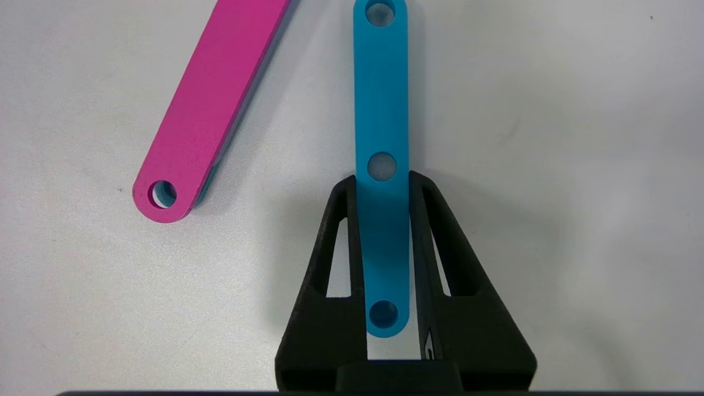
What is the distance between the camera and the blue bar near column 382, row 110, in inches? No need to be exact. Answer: ~5 inches.
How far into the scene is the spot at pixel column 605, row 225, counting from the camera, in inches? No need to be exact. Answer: ~5 inches.
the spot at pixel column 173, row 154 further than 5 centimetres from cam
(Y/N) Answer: Y.
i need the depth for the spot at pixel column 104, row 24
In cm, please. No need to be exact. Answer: ~12 centimetres.
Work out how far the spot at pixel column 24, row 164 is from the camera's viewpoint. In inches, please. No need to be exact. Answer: ~5 inches.
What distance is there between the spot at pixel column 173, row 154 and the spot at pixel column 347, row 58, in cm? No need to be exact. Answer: ~7 centimetres.
